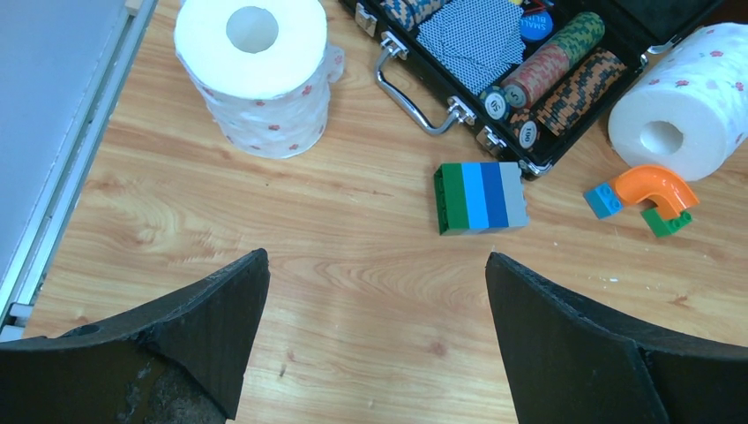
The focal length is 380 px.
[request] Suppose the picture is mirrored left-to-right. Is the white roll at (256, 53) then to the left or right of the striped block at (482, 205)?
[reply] right
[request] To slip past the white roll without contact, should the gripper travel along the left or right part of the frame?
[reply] right
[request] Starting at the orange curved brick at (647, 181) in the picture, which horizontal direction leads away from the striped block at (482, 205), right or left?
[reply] right
